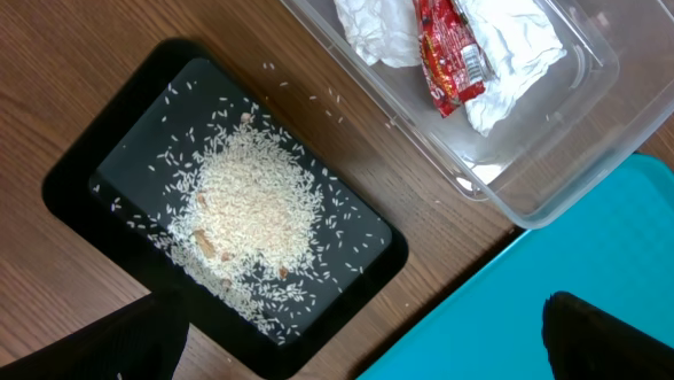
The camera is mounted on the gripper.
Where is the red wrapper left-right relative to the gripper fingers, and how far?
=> Roughly 7.4 centimetres right.
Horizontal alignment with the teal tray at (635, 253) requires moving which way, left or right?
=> Easy: right.
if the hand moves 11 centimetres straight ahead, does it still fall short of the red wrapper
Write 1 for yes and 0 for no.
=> 1
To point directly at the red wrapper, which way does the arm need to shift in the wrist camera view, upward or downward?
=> Shift up, then it points at the red wrapper.
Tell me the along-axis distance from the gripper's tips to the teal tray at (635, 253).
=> Around 23.8 centimetres forward.
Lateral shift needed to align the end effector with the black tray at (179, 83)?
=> About 16.8 centimetres left, I think.
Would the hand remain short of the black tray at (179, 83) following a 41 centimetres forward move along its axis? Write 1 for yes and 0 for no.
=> 0
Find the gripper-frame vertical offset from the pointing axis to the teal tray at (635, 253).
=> Shift 17.0 centimetres down.
